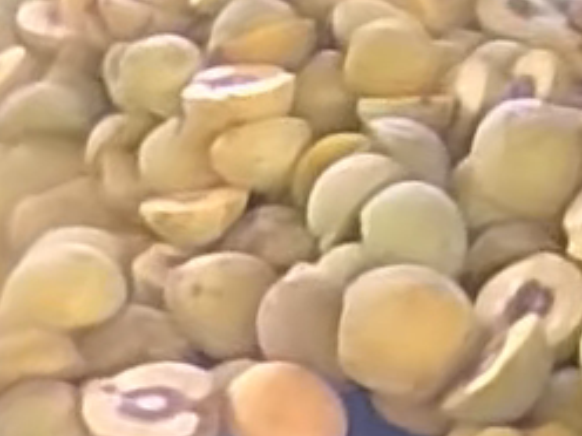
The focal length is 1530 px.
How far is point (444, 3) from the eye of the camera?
114.2 cm

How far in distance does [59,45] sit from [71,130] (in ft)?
0.39

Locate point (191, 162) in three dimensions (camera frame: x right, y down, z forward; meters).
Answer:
(-0.063, -0.035, 0.974)

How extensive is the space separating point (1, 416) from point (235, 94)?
275 millimetres

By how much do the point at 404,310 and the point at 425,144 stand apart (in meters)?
0.16

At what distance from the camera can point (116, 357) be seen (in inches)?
33.03

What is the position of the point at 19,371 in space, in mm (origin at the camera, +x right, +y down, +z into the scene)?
(-145, 82, 827)

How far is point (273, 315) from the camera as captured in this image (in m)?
0.83

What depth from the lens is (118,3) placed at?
115.6 centimetres

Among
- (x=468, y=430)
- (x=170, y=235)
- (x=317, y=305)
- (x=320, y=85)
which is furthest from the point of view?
(x=320, y=85)

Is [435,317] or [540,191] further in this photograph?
[540,191]

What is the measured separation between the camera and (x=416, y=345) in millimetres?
775

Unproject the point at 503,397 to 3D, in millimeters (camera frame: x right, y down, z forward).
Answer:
(103, 87, 739)

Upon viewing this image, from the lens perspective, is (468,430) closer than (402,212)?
Yes

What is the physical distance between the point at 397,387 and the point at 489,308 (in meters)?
0.08

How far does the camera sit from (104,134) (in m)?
1.05

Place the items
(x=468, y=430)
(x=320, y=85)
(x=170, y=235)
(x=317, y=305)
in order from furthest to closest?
(x=320, y=85) > (x=170, y=235) > (x=317, y=305) > (x=468, y=430)

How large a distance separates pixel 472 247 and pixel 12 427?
0.28 m

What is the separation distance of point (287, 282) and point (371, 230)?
6.3 centimetres

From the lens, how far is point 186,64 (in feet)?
3.45

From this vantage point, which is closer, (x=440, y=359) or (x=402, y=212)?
(x=440, y=359)

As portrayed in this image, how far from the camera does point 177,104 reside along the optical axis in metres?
1.00

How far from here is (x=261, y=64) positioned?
1.02m
